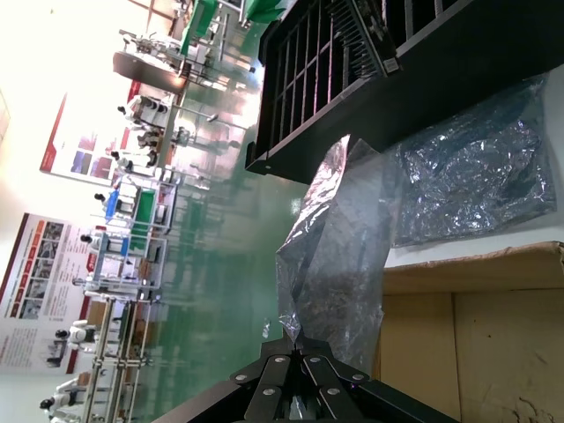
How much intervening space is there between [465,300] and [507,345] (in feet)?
0.20

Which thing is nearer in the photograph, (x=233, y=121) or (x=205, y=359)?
(x=205, y=359)

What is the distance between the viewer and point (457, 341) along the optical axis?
15.61 inches

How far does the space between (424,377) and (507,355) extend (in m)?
0.11

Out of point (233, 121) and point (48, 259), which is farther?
point (48, 259)

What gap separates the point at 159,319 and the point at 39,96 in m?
4.99

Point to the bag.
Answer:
(339, 256)

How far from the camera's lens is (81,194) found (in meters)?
6.96

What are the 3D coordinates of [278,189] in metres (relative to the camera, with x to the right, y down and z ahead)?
(-0.014, -0.179, 3.000)

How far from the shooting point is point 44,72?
6817 mm

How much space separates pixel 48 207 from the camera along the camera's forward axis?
21.934ft

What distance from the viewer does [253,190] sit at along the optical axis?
11.533 feet

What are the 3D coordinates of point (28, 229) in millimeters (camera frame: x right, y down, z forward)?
(-4755, 375, 6481)

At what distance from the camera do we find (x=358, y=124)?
0.49 meters

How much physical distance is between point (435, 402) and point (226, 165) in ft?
14.03

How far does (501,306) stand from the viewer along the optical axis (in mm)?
363

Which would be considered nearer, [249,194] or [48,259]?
[249,194]

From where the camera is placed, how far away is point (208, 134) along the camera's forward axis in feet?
18.65
